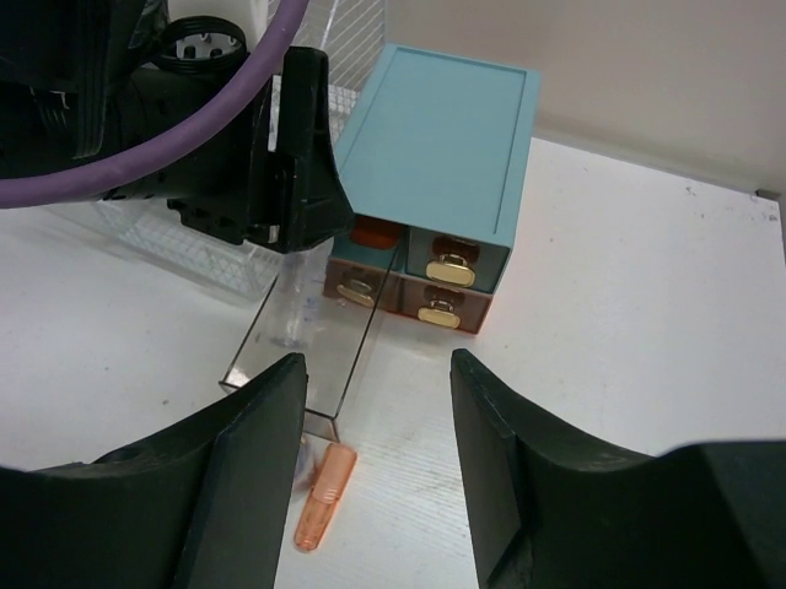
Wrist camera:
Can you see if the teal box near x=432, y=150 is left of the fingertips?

no

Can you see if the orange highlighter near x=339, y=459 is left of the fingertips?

yes

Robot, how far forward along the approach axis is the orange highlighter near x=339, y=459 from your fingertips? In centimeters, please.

Estimated 7.7 centimeters.

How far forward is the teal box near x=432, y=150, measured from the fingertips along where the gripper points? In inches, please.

Around 11.2 inches to go.

